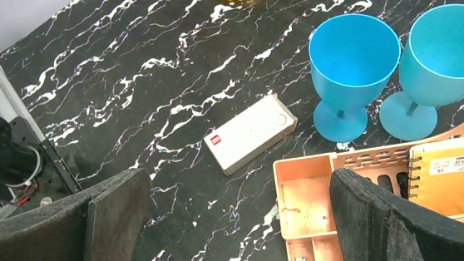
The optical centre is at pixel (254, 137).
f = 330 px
Q: how far is the notebook from the camera along each axis (x right, y forward, z up)? give three numbers in inches.
A: [8.1, 13.7, -1.3]
